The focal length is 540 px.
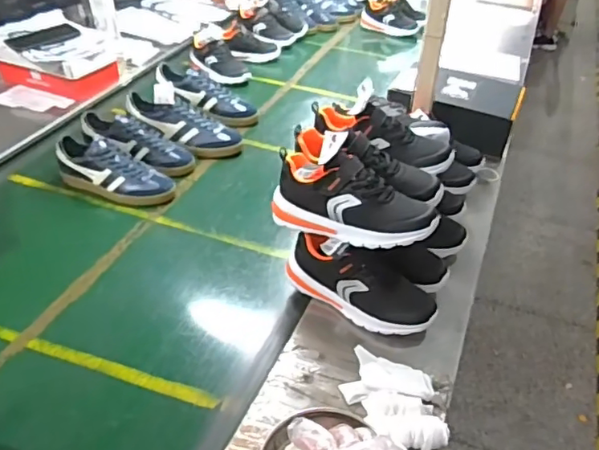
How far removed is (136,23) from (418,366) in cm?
162.2

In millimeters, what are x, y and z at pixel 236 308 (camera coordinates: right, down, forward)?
(-110, 151, 979)

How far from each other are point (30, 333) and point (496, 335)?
1.500 metres

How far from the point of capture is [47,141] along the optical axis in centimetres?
136.9

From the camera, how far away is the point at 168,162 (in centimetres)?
130.1

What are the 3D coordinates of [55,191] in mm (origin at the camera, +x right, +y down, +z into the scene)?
(-533, -68, 1293)

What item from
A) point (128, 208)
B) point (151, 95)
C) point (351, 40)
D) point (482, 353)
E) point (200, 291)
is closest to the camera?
point (200, 291)

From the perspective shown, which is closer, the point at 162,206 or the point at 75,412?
the point at 75,412

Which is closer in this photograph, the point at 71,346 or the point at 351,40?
the point at 71,346

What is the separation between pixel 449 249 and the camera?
104.2cm

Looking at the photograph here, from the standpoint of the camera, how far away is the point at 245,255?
108.8 centimetres

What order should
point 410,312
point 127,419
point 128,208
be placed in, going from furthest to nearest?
1. point 128,208
2. point 410,312
3. point 127,419

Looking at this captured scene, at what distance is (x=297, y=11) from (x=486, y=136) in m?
1.082

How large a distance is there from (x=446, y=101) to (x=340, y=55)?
26.03 inches

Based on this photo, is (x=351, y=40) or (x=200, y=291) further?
(x=351, y=40)

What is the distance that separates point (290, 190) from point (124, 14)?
1.398 meters

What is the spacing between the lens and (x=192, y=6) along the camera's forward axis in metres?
2.219

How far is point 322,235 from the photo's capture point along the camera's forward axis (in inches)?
35.23

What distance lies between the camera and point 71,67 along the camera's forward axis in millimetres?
1490

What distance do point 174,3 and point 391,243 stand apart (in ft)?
5.686

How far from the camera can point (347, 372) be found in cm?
81.0

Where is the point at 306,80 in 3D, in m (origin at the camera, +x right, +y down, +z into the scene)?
(0.028, -0.441, 1.758)

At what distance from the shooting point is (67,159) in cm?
123.4
